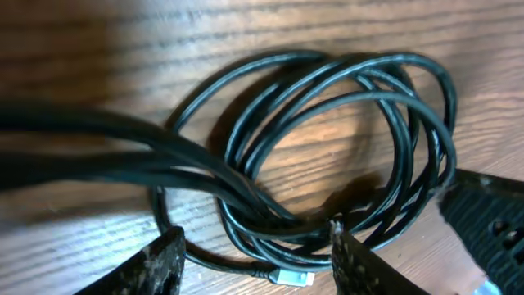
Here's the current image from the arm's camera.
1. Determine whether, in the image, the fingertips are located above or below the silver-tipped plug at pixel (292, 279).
above
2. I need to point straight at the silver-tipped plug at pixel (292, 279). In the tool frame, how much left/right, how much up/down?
1.7 cm right / 5.6 cm down
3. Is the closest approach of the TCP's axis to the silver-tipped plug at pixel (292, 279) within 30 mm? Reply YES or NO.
NO
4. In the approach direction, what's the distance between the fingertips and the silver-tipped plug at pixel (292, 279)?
2.8 cm
